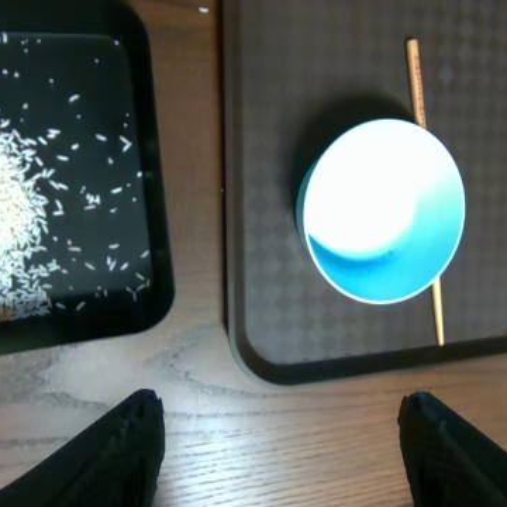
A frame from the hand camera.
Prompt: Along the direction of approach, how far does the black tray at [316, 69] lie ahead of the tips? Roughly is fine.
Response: 11 inches

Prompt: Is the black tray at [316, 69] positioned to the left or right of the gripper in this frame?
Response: right

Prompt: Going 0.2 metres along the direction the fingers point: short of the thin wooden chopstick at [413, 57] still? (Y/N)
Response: Y

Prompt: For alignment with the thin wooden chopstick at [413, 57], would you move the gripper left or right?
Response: right

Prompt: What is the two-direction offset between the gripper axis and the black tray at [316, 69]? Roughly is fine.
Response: 1 inch to the right, 2 inches up

